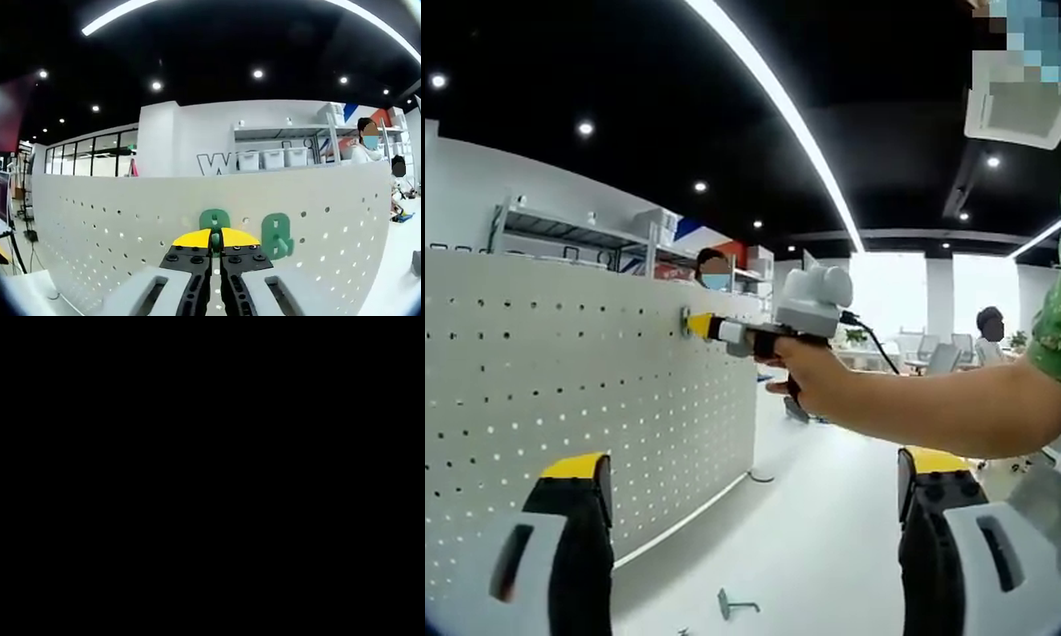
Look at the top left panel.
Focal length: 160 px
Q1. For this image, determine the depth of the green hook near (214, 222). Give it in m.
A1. Approx. 0.123 m

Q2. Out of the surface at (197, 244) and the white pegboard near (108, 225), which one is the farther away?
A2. The white pegboard near (108, 225)

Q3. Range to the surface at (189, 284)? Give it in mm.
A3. Approx. 54 mm

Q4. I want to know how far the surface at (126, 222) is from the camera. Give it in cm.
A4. Approx. 14.1 cm

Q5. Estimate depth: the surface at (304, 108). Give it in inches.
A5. Approx. 99.5 in

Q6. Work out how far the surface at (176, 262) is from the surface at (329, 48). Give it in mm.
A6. Approx. 2901 mm

